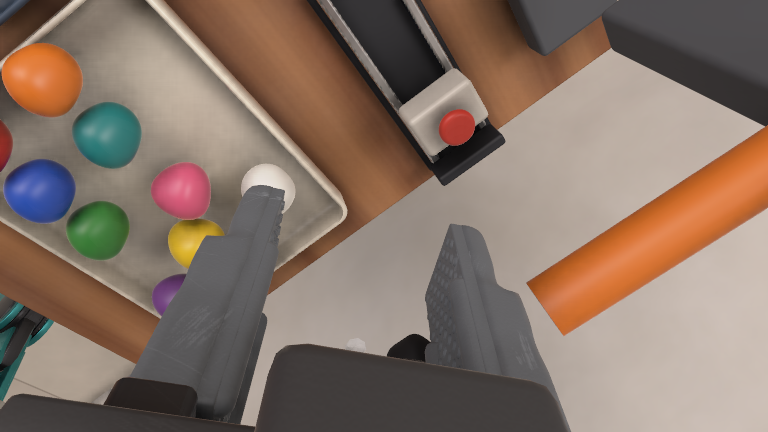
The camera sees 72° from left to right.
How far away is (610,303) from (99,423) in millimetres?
124

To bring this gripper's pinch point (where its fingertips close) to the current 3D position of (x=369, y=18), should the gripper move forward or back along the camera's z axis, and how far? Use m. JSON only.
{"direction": "forward", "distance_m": 0.123}

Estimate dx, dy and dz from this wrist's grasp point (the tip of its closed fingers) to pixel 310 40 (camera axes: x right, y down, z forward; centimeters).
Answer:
(-3.3, -10.5, 12.9)

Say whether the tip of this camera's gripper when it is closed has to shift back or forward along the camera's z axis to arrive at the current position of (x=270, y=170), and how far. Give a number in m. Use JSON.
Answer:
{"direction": "forward", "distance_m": 0.125}

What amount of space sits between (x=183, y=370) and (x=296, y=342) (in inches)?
43.35

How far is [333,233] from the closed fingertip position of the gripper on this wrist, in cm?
20.9

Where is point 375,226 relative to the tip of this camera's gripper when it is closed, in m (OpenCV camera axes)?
(-0.013, 0.016, 1.088)

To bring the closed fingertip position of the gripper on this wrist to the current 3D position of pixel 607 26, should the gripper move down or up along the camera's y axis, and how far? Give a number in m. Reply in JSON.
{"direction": "up", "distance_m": 0.083}

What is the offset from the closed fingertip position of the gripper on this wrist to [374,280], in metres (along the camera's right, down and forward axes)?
(-0.013, 0.131, 0.976)

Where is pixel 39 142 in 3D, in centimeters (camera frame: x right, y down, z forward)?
(-18.0, -3.8, 27.4)

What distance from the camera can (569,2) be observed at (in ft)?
0.932

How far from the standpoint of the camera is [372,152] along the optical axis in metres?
0.337

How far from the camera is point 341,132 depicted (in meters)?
0.323

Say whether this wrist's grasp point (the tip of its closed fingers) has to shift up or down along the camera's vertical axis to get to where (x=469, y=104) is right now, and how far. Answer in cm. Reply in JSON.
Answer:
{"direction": "up", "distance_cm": 6.9}

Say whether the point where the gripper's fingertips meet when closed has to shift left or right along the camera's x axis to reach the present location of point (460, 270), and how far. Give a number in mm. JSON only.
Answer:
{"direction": "right", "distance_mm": 27}

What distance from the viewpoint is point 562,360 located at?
2.630 ft

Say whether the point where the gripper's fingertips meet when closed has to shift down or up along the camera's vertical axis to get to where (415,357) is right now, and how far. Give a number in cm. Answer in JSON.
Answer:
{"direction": "down", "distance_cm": 3.1}

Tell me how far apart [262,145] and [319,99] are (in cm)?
4.3

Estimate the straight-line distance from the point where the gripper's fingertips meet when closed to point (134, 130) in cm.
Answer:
15.0

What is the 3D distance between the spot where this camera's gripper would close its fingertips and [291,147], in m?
0.153
